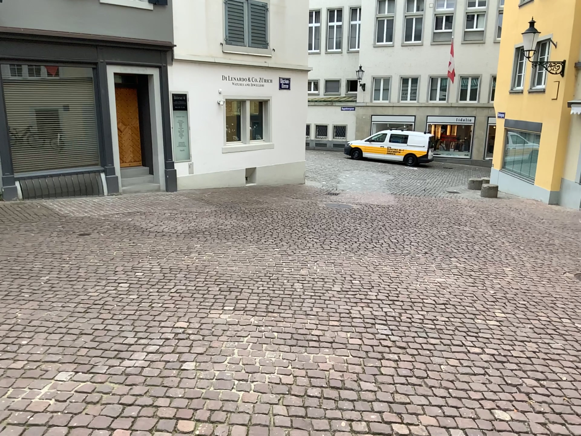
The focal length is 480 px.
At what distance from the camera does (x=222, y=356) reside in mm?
3348

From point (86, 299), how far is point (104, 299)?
165 mm

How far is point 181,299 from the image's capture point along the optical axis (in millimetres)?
4645

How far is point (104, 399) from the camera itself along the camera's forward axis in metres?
2.73

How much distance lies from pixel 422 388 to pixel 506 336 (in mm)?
1418

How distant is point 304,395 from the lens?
2.90 metres

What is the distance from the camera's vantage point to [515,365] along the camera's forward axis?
139 inches

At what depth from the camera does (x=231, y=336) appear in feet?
12.2

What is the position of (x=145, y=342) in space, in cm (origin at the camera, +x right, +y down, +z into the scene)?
(-102, 91, 353)

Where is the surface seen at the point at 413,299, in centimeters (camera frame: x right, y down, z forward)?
(131, 84, 497)

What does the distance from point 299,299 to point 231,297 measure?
68 centimetres

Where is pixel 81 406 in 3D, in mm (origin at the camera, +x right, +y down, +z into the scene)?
(-1119, 1032, 2652)

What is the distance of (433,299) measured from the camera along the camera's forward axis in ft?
16.4

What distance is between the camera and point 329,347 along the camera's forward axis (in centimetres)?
361

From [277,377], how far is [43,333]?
1847mm

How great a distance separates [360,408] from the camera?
2.80 m

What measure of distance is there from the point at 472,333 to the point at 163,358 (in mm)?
2550
